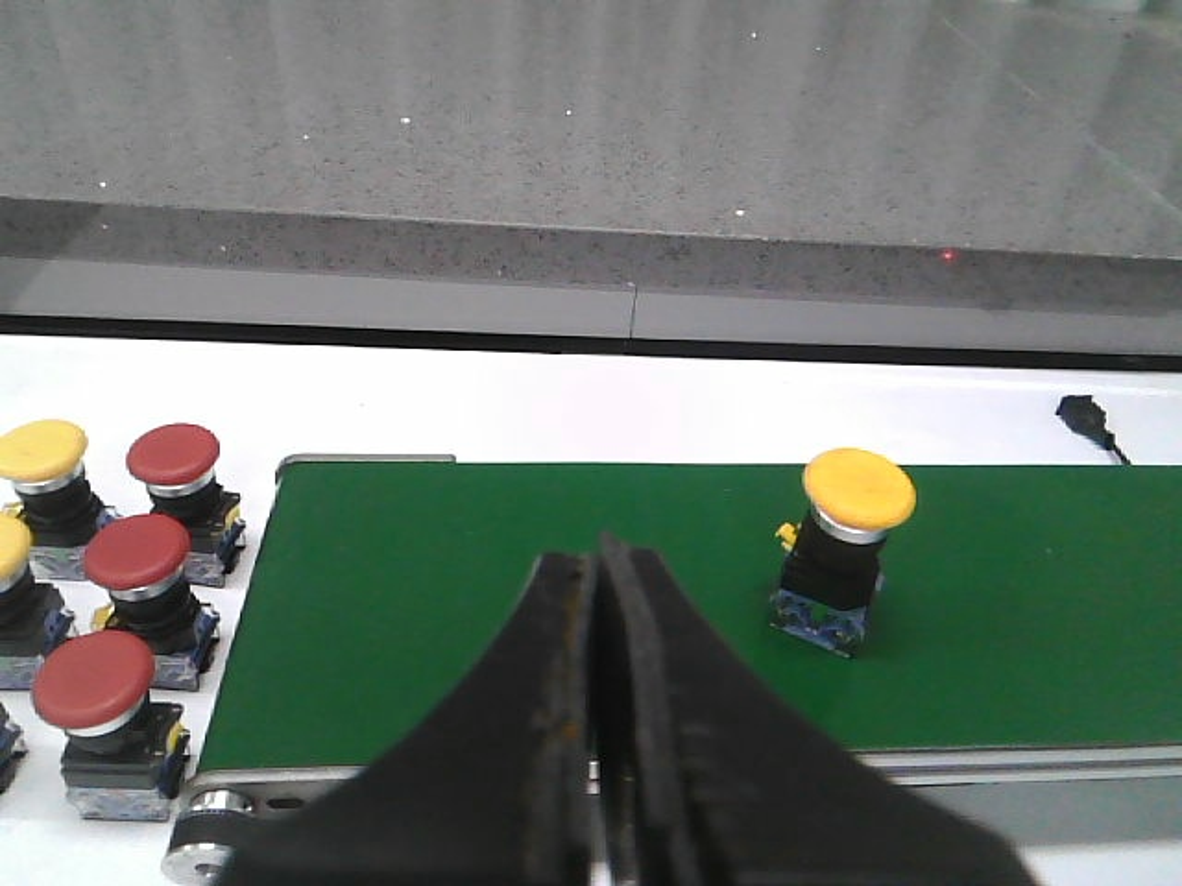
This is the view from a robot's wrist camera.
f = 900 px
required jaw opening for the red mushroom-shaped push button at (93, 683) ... 0.04m
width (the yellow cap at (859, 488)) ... 0.04m
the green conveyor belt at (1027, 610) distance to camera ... 0.37m
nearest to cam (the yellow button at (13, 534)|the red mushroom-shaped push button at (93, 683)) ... the red mushroom-shaped push button
